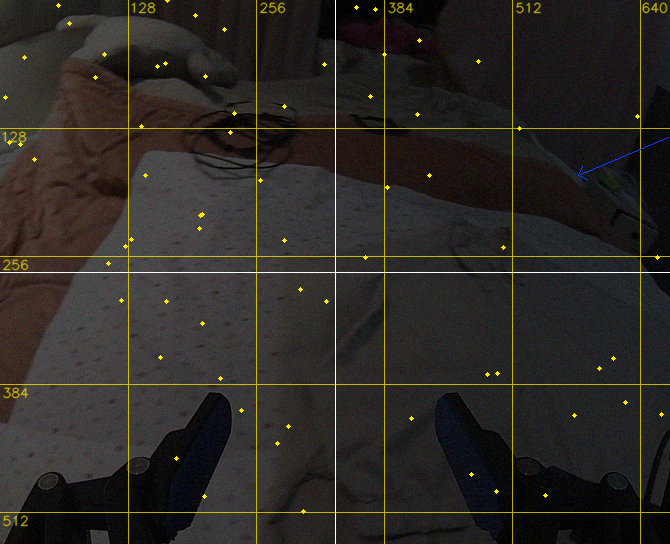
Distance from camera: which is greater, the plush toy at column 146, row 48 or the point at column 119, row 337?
the plush toy at column 146, row 48
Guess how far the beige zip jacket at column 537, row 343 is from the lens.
15.2 inches
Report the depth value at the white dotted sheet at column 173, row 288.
15.3 inches
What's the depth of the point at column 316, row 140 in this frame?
24.7 inches
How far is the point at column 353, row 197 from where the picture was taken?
22.5 inches
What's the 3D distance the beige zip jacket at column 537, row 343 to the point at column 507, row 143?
27.4 inches
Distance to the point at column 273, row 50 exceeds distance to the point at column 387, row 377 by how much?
31.2 inches
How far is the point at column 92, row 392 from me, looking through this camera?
10.5 inches
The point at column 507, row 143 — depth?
33.2 inches
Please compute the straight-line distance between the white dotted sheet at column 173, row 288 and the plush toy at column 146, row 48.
24.3 inches
